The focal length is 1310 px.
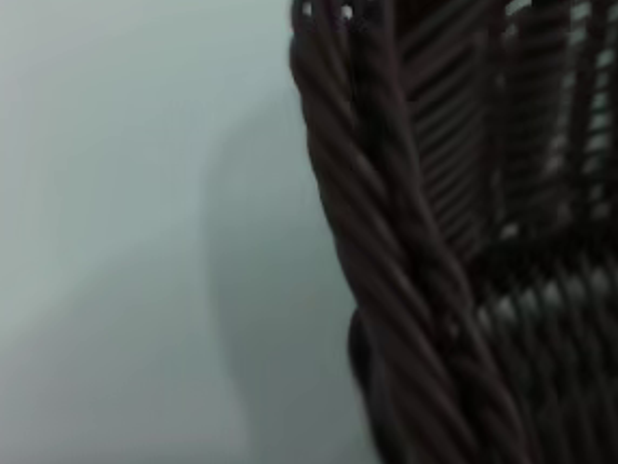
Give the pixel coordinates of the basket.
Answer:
(454, 402)

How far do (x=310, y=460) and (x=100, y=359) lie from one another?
74 mm

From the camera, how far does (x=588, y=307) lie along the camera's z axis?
414mm

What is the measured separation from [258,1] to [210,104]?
4.5 cm

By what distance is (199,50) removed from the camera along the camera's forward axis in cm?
46.3

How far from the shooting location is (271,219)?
0.44 metres

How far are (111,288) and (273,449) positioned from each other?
0.250ft

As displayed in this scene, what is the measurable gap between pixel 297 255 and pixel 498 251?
0.213ft

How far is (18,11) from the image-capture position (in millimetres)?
474

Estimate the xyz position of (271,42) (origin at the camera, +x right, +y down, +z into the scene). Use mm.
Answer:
(-13, -67, 464)

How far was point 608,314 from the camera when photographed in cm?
41.3

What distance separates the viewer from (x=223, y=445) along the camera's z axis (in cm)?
40.4

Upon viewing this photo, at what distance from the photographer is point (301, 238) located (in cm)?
43.3

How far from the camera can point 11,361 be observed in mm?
417

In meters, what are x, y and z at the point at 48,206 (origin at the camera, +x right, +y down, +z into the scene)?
(-0.088, -0.009, 0.440)
